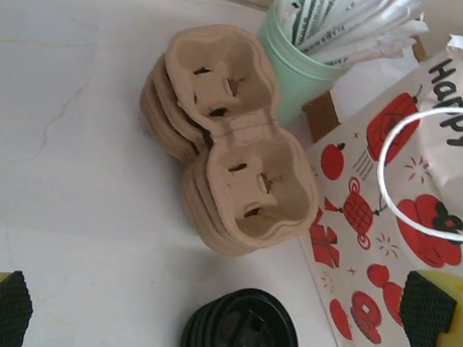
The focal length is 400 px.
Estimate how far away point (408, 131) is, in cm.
30.1
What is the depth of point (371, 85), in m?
0.563
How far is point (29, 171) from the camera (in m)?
0.401
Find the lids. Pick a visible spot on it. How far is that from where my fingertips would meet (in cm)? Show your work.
Where the fingertips would meet: pixel (213, 291), depth ≈ 9.4 cm
Lids: pixel (238, 341), depth ≈ 34.6 cm
Ahead = object depth − fingertip depth = 34.6 − 9.4 = 25.2 cm
Right of the fingertips ≈ 2.7 cm
Down from the fingertips ≈ 13.8 cm
Total distance = √(ahead² + right² + down²) = √(25.2² + 2.7² + 13.8²) = 28.9 cm
